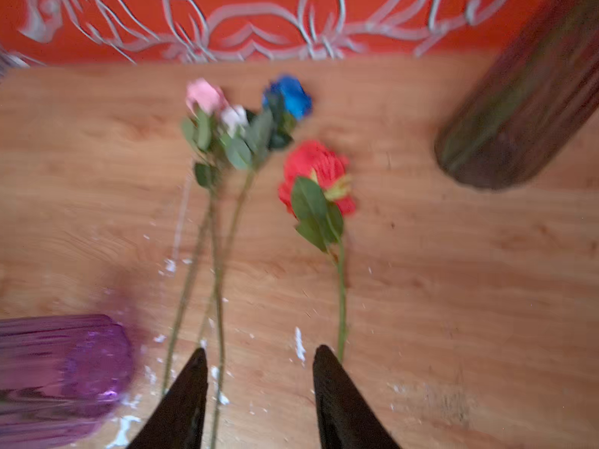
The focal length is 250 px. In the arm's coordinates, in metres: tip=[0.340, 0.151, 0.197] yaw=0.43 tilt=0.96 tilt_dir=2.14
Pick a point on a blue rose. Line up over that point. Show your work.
Blue rose: pixel (297, 102)
Where the gripper would land: (296, 356)
Error right in the image ≈ 0.025 m
Error up in the image ≈ 0.281 m
Image right, in the arm's axes = (cos(yaw), sin(yaw)) = (cos(0.43), sin(0.43)) = (0.909, 0.417)
Image up, in the arm's axes = (-sin(yaw), cos(yaw)) = (-0.417, 0.909)
Move = error right × image right + error up × image up = 0.025 × (0.909, 0.417) + 0.281 × (-0.417, 0.909) = (-0.094, 0.266) m
New position = tip + move = (0.340, 0.151) + (-0.094, 0.266) = (0.246, 0.417) m
Length of the move = √((-0.094)² + 0.266²) = 0.282 m
Lined up before moving (within 0.02 m)? 0.282 ≥ 0.02, so no
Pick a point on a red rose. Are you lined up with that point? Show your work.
Red rose: pixel (312, 162)
Where the gripper would land: (296, 356)
Error right in the image ≈ 0.035 m
Error up in the image ≈ 0.186 m
Image right, in the arm's axes = (cos(yaw), sin(yaw)) = (cos(0.43), sin(0.43)) = (0.909, 0.417)
Image up, in the arm's axes = (-sin(yaw), cos(yaw)) = (-0.417, 0.909)
Move = error right × image right + error up × image up = 0.035 × (0.909, 0.417) + 0.186 × (-0.417, 0.909) = (-0.046, 0.184) m
New position = tip + move = (0.340, 0.151) + (-0.046, 0.184) = (0.294, 0.335) m
Length of the move = √((-0.046)² + 0.184²) = 0.190 m
Lined up (within 0.02 m)? 0.190 ≥ 0.02, so no
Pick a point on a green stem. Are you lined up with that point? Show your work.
Green stem: pixel (211, 208)
Where the gripper would land: (296, 356)
Error right in the image ≈ -0.106 m
Error up in the image ≈ 0.171 m
Image right, in the arm's axes = (cos(yaw), sin(yaw)) = (cos(0.43), sin(0.43)) = (0.909, 0.417)
Image up, in the arm's axes = (-sin(yaw), cos(yaw)) = (-0.417, 0.909)
Move = error right × image right + error up × image up = -0.106 × (0.909, 0.417) + 0.171 × (-0.417, 0.909) = (-0.168, 0.111) m
New position = tip + move = (0.340, 0.151) + (-0.168, 0.111) = (0.172, 0.262) m
Length of the move = √((-0.168)² + 0.111²) = 0.201 m
Lined up (within 0.02 m)? 0.201 ≥ 0.02, so no
